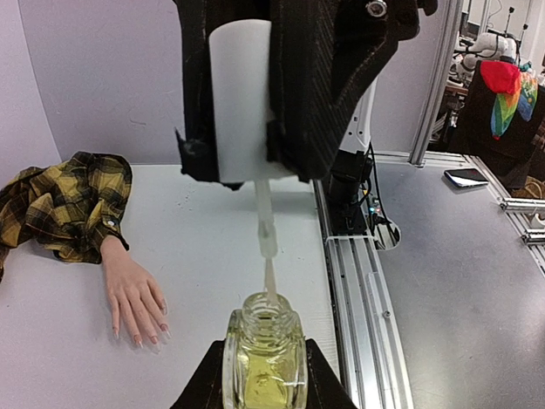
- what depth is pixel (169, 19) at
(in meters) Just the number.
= 0.536
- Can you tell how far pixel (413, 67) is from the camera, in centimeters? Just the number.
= 60.7
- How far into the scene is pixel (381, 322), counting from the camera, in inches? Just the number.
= 16.3
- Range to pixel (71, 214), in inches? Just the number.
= 20.1
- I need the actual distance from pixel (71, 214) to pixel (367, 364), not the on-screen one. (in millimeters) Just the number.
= 600
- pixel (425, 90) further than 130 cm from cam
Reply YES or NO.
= NO
